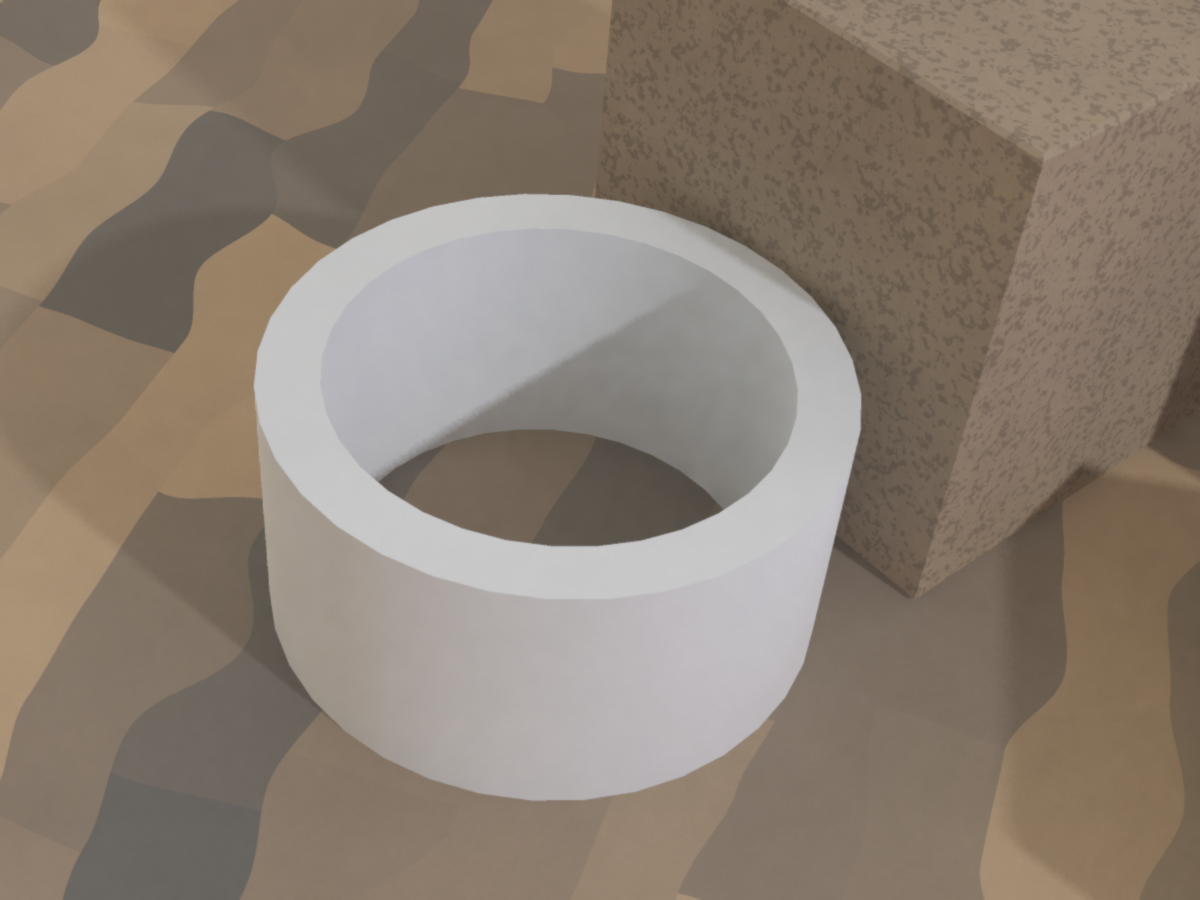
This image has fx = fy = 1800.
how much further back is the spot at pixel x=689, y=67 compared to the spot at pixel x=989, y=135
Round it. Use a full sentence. From the camera, the spot at pixel x=689, y=67 is more distant than the spot at pixel x=989, y=135 by 5 cm.
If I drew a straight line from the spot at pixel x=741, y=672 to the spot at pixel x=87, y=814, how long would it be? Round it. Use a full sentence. The segment joining the spot at pixel x=741, y=672 and the spot at pixel x=87, y=814 has a length of 10 cm.
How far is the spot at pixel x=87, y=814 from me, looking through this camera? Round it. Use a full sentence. The camera is separated from the spot at pixel x=87, y=814 by 28 cm.
